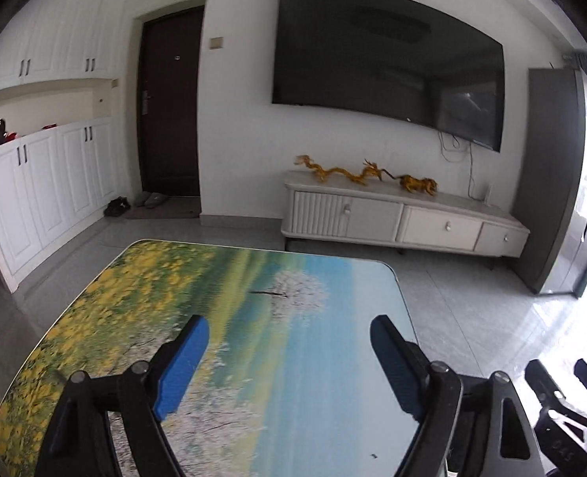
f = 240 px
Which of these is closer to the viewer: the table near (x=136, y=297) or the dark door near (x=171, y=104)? the table
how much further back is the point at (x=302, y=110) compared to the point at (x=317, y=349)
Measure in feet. 3.2 feet
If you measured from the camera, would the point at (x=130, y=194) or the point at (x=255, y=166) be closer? the point at (x=255, y=166)
